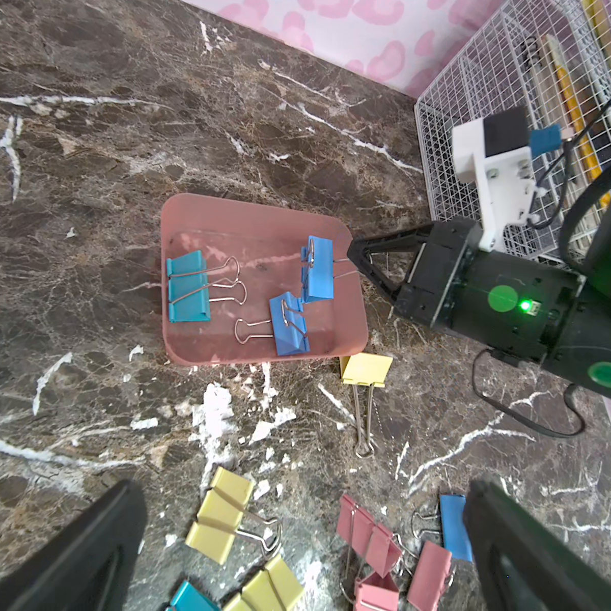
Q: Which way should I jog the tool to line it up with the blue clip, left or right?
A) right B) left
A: A
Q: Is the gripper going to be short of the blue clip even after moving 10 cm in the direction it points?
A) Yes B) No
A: A
